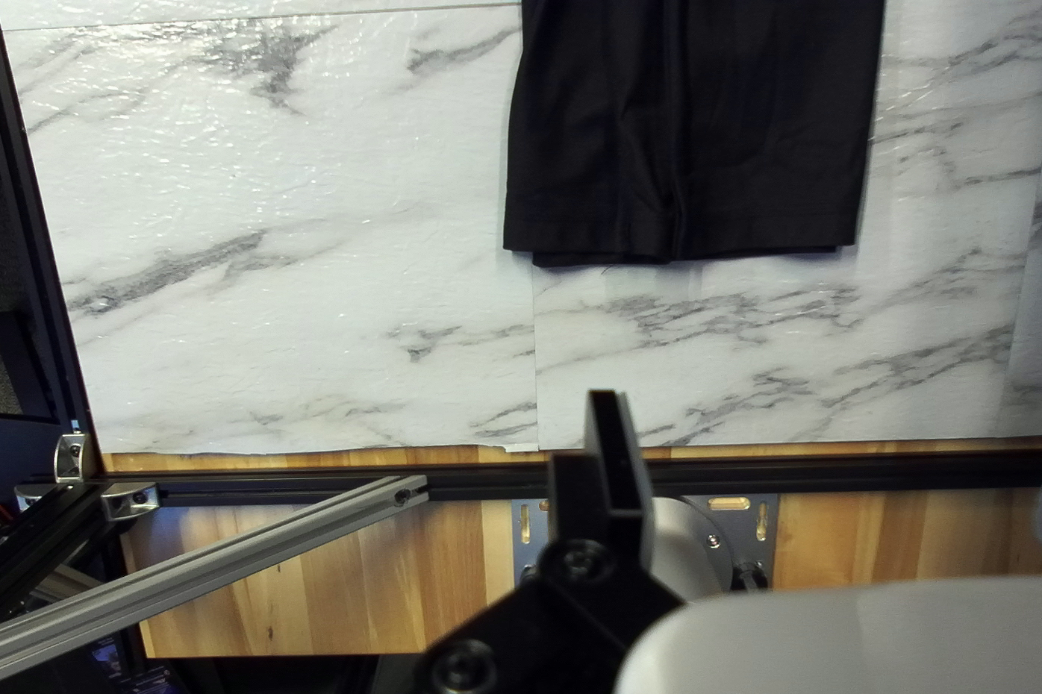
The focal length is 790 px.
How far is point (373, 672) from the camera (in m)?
1.130
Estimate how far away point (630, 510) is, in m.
0.111
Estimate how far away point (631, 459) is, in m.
0.122
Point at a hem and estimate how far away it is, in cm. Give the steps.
Pixel: (683, 248)
Edge pixels: (504, 242), (854, 238)
Size in pixels = √((854 - 504)² + (242 - 238)²) = 350 px
Physical size ≈ 21.0 cm
Distance = focal length × physical size / size in pixels = 790 × 21.0 / 350 = 47.4 cm
